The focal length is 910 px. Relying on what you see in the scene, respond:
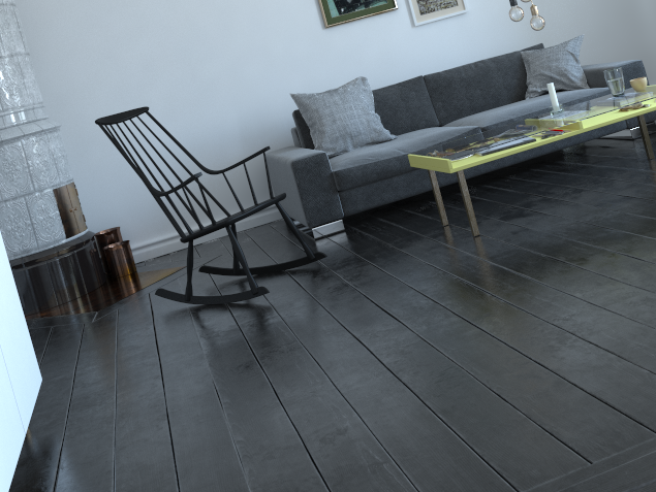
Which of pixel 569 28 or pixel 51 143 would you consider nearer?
pixel 51 143

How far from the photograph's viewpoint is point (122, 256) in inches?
231

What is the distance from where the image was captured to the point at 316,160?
5.27 m

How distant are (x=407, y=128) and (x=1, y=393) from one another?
3865mm

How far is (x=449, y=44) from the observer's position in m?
6.54

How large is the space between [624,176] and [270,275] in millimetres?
1911

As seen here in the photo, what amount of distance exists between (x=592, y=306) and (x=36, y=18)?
172 inches

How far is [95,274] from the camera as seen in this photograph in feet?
18.8

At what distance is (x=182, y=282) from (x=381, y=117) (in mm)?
1786

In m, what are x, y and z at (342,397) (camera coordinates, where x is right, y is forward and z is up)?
(0.04, 2.84, -0.44)

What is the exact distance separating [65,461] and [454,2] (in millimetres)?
4626

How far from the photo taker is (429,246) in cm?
443

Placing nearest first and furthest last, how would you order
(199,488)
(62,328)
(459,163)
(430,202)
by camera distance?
(199,488), (459,163), (62,328), (430,202)

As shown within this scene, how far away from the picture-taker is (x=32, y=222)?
5.44m

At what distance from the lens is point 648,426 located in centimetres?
214

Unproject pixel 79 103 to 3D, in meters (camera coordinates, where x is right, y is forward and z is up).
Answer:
(-1.66, 6.04, 0.95)

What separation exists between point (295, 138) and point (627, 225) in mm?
2810

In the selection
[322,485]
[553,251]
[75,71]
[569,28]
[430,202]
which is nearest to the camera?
[322,485]

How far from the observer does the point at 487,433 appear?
7.67 ft

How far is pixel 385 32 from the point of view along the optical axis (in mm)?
6423

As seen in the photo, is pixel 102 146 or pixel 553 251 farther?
pixel 102 146

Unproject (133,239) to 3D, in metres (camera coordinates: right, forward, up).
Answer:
(-1.31, 6.24, 0.05)

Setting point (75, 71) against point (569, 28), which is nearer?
point (75, 71)
